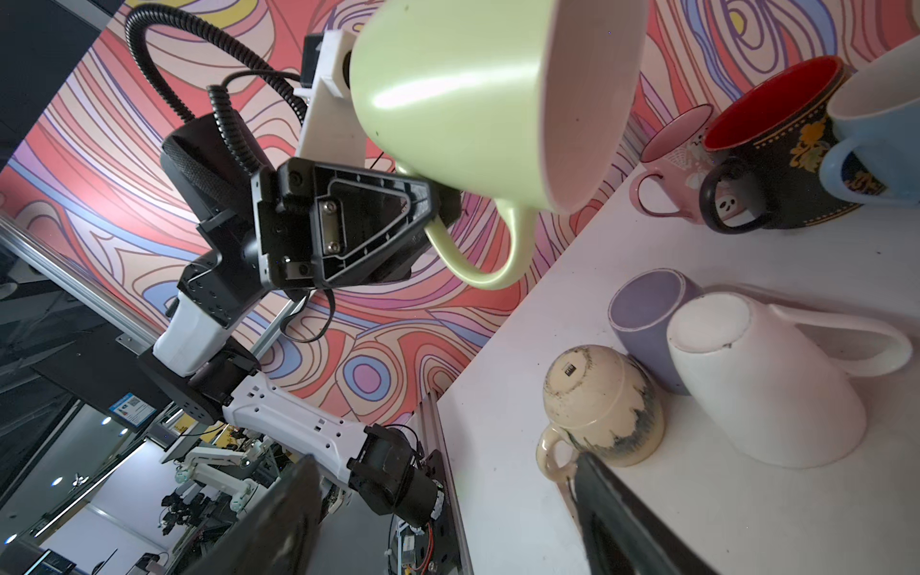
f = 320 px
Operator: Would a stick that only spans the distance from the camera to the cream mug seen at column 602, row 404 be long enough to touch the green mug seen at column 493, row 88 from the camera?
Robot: Yes
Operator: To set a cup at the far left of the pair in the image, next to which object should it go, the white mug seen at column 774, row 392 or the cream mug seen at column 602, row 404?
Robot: The cream mug
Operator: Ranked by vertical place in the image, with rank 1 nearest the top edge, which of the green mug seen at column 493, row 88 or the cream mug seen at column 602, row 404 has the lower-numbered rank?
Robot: The green mug
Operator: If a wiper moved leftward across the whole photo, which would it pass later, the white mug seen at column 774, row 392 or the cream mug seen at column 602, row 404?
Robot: The cream mug
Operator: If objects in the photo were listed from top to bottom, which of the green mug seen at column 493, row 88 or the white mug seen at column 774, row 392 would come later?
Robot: The white mug
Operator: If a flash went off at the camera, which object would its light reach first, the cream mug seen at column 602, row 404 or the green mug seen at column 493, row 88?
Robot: The green mug
